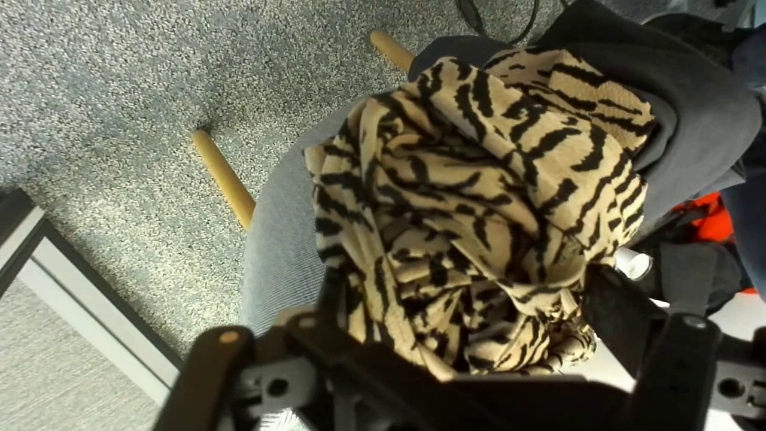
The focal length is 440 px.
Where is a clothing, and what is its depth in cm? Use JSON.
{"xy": [480, 190], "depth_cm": 14.7}
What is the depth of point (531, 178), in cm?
14.7
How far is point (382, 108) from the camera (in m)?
0.152
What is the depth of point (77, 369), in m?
0.982
